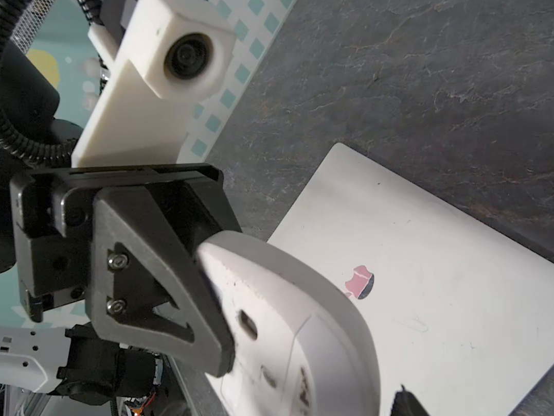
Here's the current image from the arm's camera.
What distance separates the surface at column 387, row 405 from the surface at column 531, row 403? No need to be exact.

Approx. 108 mm.

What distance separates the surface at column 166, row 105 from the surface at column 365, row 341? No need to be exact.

Approx. 127 mm.

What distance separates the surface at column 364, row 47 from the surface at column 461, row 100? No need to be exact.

Approx. 191 mm.

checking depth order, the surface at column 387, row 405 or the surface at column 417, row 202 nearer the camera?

The surface at column 387, row 405.

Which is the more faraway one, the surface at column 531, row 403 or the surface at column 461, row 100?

The surface at column 461, row 100.

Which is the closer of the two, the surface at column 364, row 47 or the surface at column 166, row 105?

The surface at column 166, row 105.

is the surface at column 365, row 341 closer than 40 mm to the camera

No.

